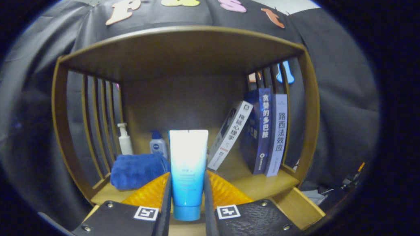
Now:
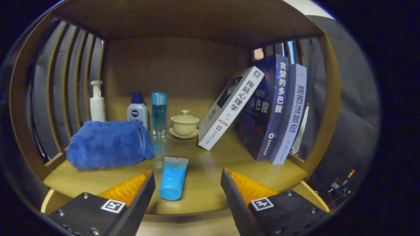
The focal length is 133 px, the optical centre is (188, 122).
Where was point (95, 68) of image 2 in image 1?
[118, 111]
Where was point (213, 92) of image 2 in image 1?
[219, 120]
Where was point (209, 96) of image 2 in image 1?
[215, 124]
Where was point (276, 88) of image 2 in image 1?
[261, 119]
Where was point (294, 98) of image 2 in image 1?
[276, 125]
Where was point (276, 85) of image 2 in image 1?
[261, 116]
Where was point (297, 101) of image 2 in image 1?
[279, 126]
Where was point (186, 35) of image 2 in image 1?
[187, 74]
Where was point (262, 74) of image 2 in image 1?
[251, 106]
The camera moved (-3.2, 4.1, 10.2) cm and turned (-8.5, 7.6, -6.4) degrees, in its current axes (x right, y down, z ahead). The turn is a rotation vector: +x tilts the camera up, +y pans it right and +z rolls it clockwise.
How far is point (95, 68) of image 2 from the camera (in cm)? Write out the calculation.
Match in image 1: (118, 111)
Lens distortion: too large to triangulate
Depth: about 31.1 cm
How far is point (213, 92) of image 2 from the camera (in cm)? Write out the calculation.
Match in image 1: (219, 120)
Lens distortion: too large to triangulate
Depth: about 44.0 cm
